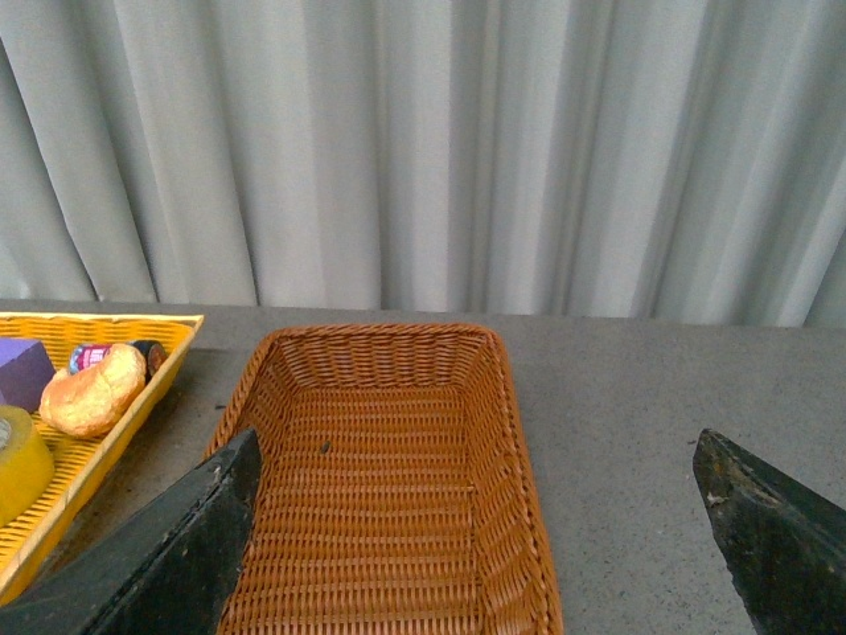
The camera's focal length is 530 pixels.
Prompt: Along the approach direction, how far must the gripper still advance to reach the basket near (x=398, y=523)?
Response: 0.20 m

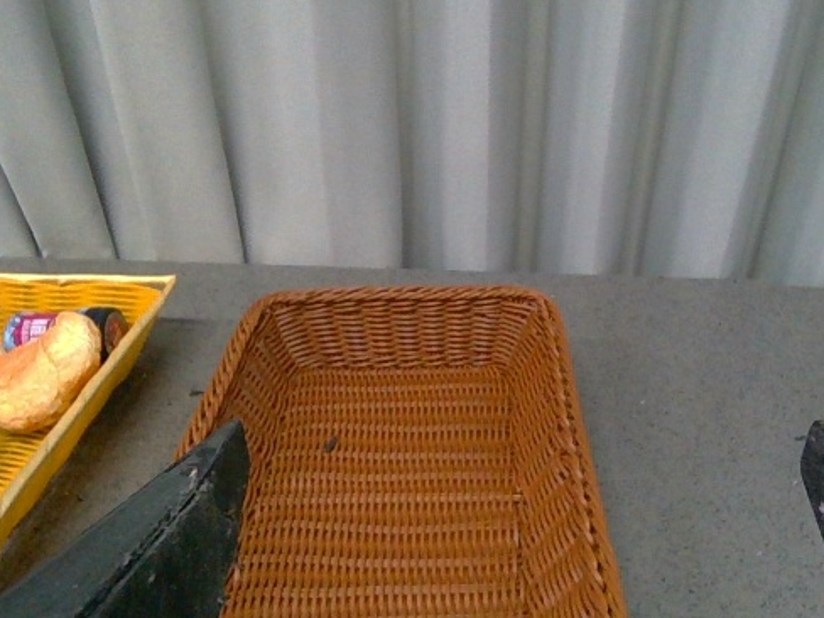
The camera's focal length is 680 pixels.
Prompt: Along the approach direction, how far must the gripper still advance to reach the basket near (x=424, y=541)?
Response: 0.20 m

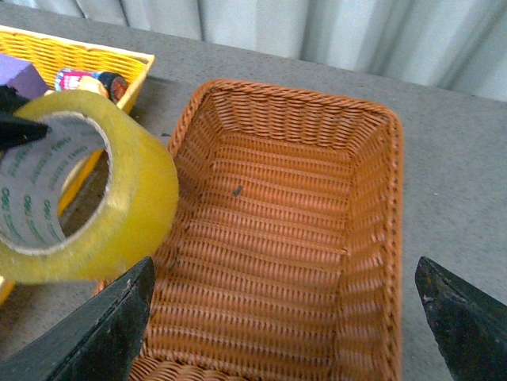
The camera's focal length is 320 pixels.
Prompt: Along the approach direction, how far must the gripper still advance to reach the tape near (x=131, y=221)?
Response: 0.06 m

